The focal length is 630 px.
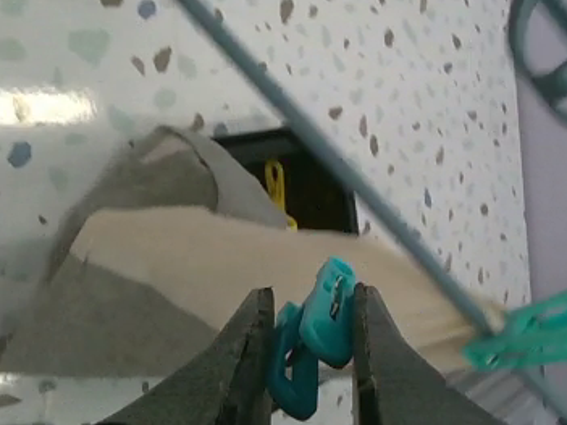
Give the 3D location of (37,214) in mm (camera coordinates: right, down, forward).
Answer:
(-143, 1, 386)

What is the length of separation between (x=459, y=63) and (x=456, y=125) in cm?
7.4

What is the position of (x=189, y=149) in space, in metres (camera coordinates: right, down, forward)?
(-0.060, -0.042, 0.421)

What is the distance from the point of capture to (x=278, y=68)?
1.699ft

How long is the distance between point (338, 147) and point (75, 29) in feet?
0.82

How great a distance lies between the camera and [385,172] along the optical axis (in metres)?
0.62

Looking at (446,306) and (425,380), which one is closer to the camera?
(425,380)

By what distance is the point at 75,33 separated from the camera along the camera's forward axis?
1.314ft

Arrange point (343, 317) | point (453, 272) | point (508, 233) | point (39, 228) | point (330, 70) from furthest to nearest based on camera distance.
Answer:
point (508, 233) → point (453, 272) → point (330, 70) → point (39, 228) → point (343, 317)

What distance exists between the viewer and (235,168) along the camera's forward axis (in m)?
0.41

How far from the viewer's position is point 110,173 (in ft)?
1.37

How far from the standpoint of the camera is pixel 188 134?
0.43 metres

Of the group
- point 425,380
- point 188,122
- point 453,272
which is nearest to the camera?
point 425,380

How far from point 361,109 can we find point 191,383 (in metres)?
0.52

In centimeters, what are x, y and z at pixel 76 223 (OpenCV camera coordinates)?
(-12.6, 0.7, 40.2)

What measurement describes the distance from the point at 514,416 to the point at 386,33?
51.3cm

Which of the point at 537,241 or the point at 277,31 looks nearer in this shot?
the point at 277,31

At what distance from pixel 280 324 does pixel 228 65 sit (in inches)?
14.50

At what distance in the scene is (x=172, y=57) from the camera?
0.45 meters

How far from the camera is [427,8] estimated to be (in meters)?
0.67

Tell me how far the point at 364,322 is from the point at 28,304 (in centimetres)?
31.3

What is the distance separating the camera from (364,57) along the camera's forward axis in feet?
1.95

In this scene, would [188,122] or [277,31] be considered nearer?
[188,122]
